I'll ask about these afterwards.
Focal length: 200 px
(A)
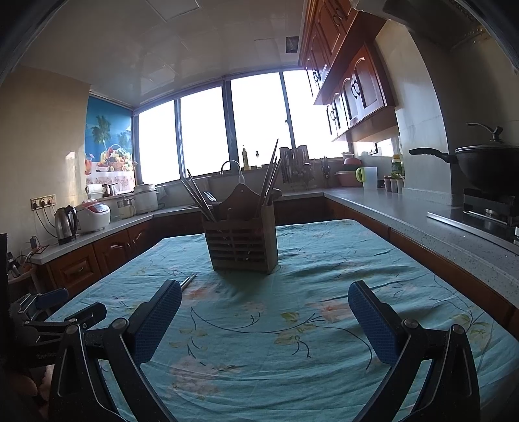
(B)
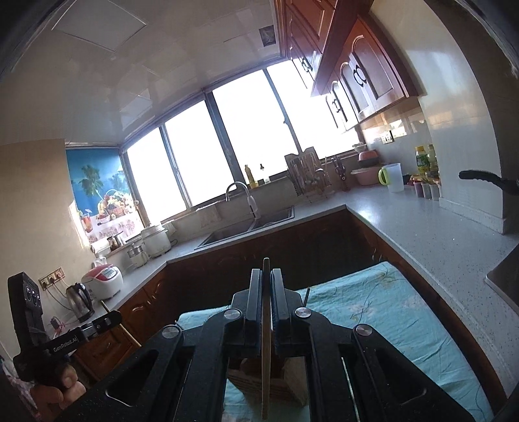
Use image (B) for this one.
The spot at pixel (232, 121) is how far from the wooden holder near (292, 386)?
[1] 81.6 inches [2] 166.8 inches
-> 1
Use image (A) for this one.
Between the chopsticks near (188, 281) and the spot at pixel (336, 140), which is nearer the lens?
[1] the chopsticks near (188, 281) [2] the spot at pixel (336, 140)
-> 1
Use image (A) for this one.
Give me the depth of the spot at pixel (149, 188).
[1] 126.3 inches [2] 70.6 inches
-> 2
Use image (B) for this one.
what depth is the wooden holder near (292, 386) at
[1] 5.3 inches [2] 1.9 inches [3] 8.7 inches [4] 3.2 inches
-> 3
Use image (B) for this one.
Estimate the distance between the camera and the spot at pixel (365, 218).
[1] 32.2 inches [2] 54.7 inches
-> 1
